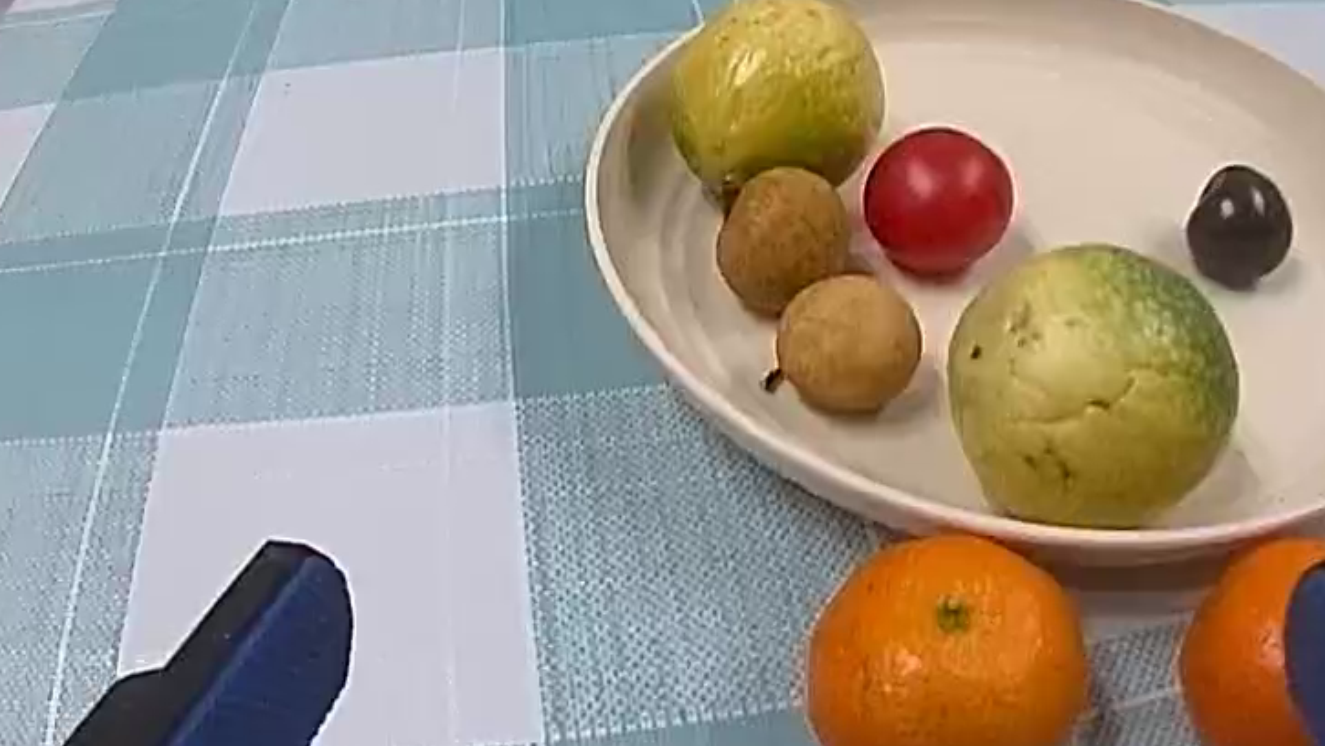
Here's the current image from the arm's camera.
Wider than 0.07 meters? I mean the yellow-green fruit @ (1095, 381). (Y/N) N
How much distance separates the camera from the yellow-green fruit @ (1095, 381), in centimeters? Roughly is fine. I'd estimate 17 centimeters.
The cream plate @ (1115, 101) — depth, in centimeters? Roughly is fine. Around 31 centimeters.
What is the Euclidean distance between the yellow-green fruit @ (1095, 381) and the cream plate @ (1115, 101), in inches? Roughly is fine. Around 6 inches.
